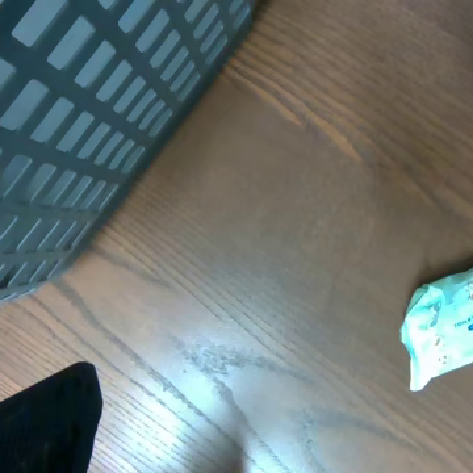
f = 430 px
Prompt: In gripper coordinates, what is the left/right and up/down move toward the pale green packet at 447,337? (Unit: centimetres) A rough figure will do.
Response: right: 11 centimetres, then down: 14 centimetres

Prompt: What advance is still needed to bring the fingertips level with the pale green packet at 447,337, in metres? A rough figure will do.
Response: about 0.19 metres

